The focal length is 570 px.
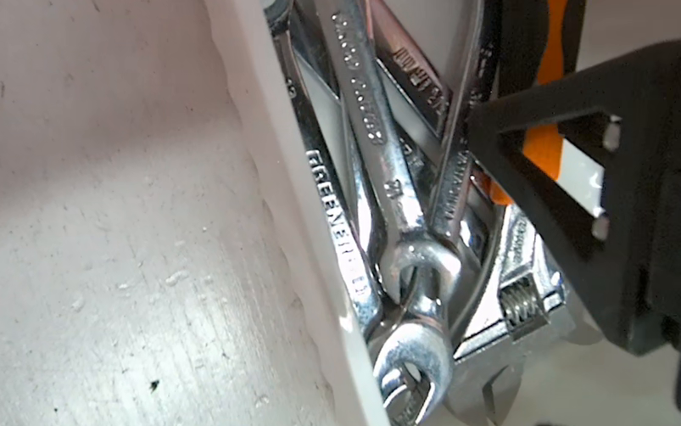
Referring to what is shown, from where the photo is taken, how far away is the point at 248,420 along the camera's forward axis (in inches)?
7.80

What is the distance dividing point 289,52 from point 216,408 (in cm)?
11.1

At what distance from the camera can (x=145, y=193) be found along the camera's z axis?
0.544 feet

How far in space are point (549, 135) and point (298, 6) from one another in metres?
0.088

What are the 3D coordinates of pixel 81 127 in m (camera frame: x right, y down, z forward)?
(-0.075, -0.023, 0.153)

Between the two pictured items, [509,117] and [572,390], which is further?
[572,390]

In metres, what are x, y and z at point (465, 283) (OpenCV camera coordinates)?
(0.045, 0.023, 0.230)

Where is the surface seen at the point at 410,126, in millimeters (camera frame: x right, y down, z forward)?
(23, -29, 205)

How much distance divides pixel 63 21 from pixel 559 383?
0.224 meters

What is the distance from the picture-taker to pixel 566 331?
0.255m

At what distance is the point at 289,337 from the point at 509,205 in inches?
3.55

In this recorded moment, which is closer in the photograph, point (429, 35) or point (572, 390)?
point (429, 35)

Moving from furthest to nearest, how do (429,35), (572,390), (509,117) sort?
(572,390)
(429,35)
(509,117)

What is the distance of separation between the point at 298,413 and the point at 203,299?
2.13 inches

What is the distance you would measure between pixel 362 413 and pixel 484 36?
131mm

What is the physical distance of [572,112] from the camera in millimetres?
158

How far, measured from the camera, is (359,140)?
7.52 inches

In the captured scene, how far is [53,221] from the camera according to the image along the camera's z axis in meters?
0.154

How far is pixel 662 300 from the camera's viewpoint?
0.449 feet

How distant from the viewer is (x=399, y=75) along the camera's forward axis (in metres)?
0.197

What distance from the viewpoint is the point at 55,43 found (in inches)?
5.71

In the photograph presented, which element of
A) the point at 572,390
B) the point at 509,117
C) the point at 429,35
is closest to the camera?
the point at 509,117
